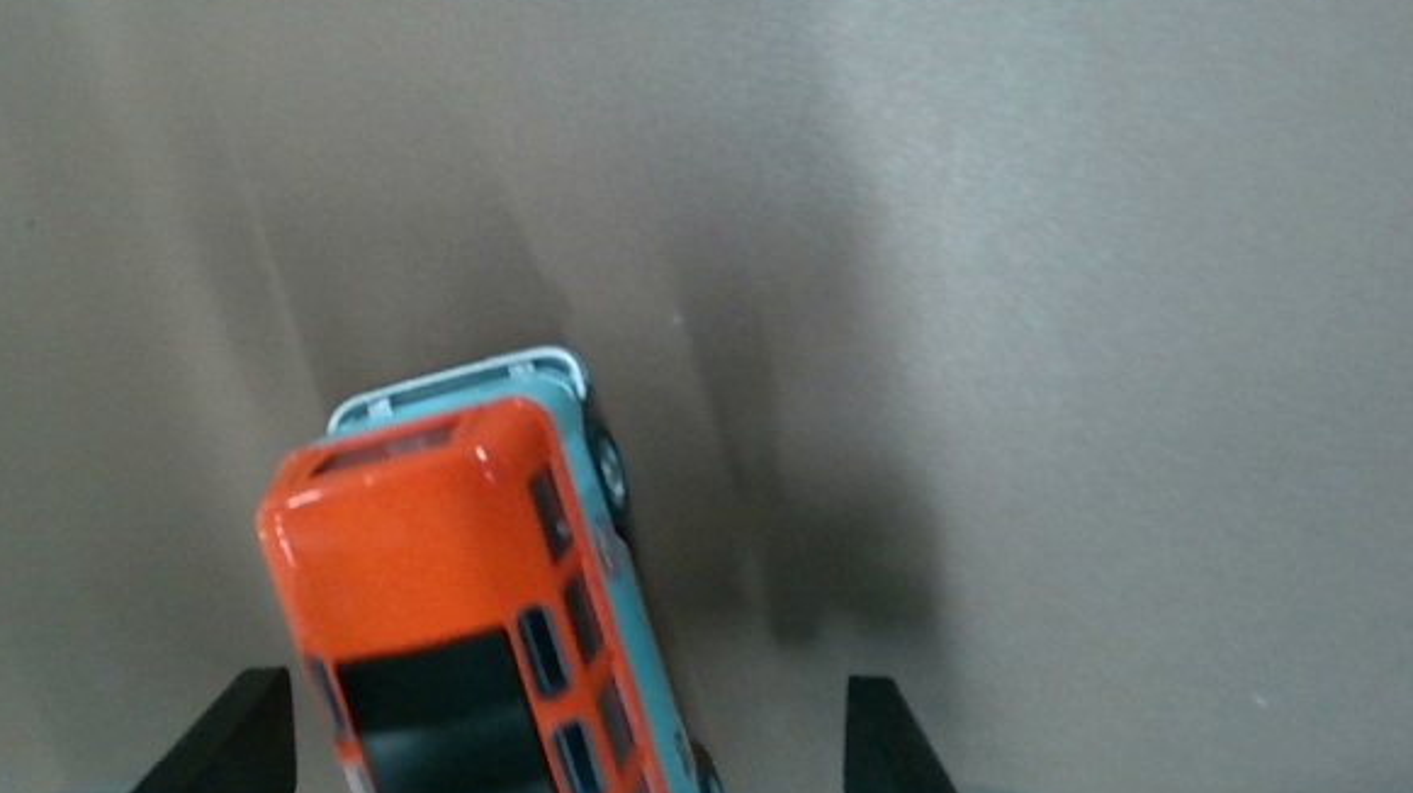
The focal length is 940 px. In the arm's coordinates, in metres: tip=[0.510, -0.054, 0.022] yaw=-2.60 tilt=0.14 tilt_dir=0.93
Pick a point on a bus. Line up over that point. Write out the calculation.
Bus: at (533, 789)
Where the gripper would land: (578, 699)
Error right in the image ≈ -0.001 m
Error up in the image ≈ 0.002 m
Image right, in the arm's axes = (cos(yaw), sin(yaw)) = (cos(-2.60), sin(-2.60)) = (-0.857, -0.516)
Image up, in the arm's axes = (-sin(yaw), cos(yaw)) = (0.516, -0.857)
Move = error right × image right + error up × image up = -0.001 × (-0.857, -0.516) + 0.002 × (0.516, -0.857) = (0.002, -0.001) m
Goal = tip + move = (0.510, -0.054) + (0.002, -0.001) = (0.512, -0.055) m
Distance to move = √(0.002² + (-0.001)²) = 0.002 m
Lined up already (within 0.02 m)? 0.002 < 0.02, so yes
